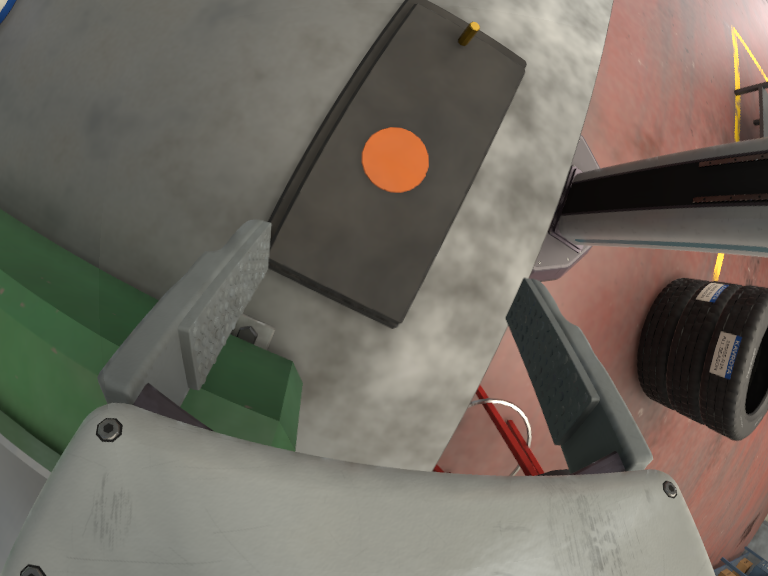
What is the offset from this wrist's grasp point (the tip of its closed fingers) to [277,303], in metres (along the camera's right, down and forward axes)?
(-0.077, 0.016, 0.093)

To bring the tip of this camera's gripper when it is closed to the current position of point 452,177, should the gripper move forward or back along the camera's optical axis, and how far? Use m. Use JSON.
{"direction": "forward", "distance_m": 0.085}

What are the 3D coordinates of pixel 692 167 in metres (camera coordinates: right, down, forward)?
(0.597, -0.233, 0.495)

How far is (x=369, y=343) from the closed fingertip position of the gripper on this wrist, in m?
0.117

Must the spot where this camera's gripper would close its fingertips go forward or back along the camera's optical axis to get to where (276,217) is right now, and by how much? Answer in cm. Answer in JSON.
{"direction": "forward", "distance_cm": 7.7}

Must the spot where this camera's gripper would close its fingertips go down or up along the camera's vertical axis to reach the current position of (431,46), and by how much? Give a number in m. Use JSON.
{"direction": "up", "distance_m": 0.166}

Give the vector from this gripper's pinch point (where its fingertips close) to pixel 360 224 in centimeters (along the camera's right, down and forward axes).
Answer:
(-2.0, -3.4, 7.9)

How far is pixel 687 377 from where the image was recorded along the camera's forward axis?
40.83 inches

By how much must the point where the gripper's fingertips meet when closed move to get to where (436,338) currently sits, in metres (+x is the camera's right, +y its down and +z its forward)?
(0.033, 0.043, 0.115)

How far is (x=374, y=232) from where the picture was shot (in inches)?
8.95

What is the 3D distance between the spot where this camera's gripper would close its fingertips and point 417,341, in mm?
123

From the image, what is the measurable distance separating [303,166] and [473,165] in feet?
0.373

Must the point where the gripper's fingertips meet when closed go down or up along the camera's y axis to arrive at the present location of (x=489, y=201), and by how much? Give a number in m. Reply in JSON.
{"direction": "up", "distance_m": 0.058}

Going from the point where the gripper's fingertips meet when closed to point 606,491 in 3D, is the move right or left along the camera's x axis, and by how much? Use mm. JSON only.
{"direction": "right", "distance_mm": 32}

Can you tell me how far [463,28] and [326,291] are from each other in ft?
0.725

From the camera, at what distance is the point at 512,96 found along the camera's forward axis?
0.232 m

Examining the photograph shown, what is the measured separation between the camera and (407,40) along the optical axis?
0.702 ft

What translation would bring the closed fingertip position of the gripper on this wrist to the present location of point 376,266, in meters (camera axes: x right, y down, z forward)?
(-0.010, -0.008, 0.084)

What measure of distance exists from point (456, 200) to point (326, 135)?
96mm

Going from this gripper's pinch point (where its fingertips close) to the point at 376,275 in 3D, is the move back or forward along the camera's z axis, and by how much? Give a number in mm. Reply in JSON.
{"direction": "forward", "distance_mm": 85}
